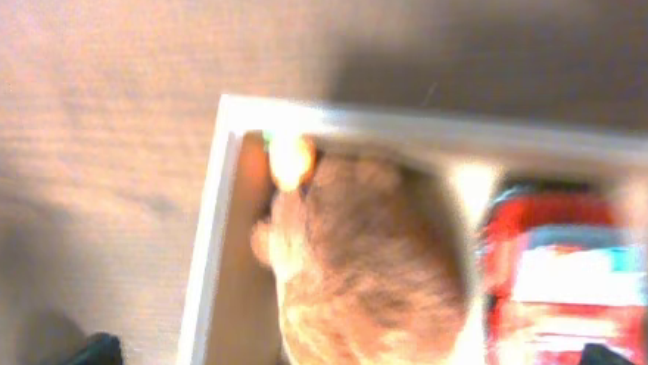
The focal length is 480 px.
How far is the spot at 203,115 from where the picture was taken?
Approximately 30.2 cm.

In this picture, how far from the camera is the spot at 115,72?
Approximately 32.4 cm.

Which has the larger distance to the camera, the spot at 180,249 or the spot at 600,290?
The spot at 180,249.

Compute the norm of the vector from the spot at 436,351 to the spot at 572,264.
Approximately 5.9 cm.

